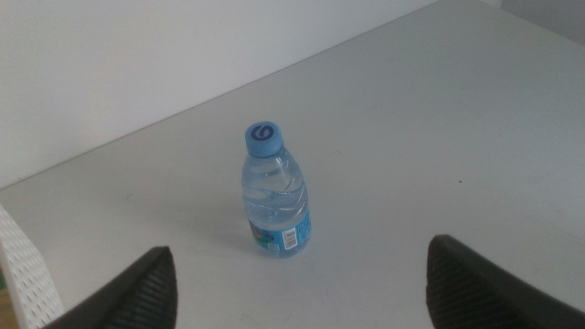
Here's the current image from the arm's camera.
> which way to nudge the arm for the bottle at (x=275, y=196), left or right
Left.
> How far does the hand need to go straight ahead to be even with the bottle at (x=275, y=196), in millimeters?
Approximately 246 millimeters.
